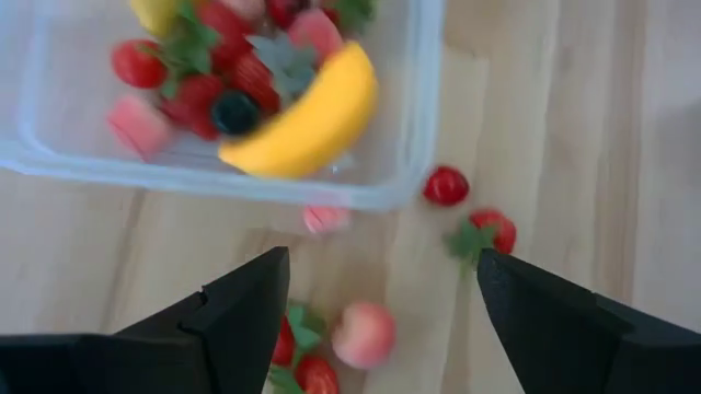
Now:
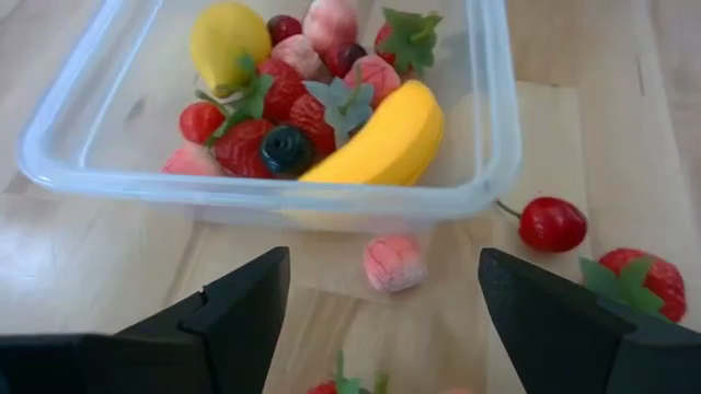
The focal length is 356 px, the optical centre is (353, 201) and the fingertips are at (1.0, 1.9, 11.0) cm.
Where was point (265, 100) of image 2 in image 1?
[210, 53]
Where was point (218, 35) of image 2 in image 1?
out of view
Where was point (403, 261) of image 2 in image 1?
[337, 219]
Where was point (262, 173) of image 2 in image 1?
[211, 132]
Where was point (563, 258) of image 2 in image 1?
[448, 211]
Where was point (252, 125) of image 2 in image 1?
[201, 84]
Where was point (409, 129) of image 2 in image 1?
[346, 109]
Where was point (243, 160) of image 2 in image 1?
[192, 117]
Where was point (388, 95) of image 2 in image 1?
[330, 57]
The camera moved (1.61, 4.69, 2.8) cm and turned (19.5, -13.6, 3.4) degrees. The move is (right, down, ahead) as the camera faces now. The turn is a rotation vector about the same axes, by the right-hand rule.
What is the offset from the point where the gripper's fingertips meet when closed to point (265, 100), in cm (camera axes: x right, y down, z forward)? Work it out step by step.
In image 1: (210, 53)
Lens distortion: small
With the camera's turn undone = (210, 53) rotated by (-19.5, 13.6, -3.4) degrees = (304, 192)
Parallax in y = 192 − 100 = 92 px
Pixels from centre = 192 − 201 = -9 px
Depth = (focal length × move down − pixels from centre × move ahead) ÷ parallax = (356 × 4.69 − (-9) × 2.8) ÷ 92 = (1669.64 − (-25.2)) ÷ 92 = 1694.84 ÷ 92 = 18.4 cm
Right of the camera = (x − centre x) × depth ÷ focal length = (265 − 353) × 18.4 ÷ 356 = -4.5 cm
Down from the camera = (y − centre y) × depth ÷ focal length = (100 − 201) × 18.4 ÷ 356 = -5.2 cm
Offset = (right, down, depth) − fingertips = (-4.5, -5.2, 18.4) − (1.0, 1.9, 11.0) = (-5.5, -7.1, 7.4) cm
Would closing now pinch that exact spot? no
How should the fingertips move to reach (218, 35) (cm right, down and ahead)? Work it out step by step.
In image 1: out of view, so can't triangulate
Depth ≈ 19.8 cm
Right of the camera = (x − centre x) × depth ÷ focal length = (218 − 353) × 19.8 ÷ 356 = -7.5 cm
Down from the camera = (y − centre y) × depth ÷ focal length = (35 − 201) × 19.8 ÷ 356 = -9.2 cm
Offset = (right, down, depth) − fingertips = (-7.5, -9.2, 19.8) − (1.0, 1.9, 11.0) = (-8.5, -11.1, 8.8) cm
Would closing now pinch that exact spot? no
